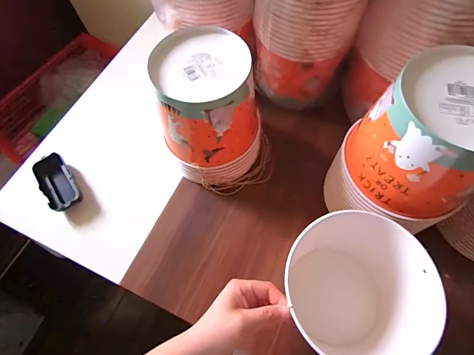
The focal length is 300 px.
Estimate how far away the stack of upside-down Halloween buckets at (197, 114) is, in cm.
45.4
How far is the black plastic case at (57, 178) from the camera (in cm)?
50.0
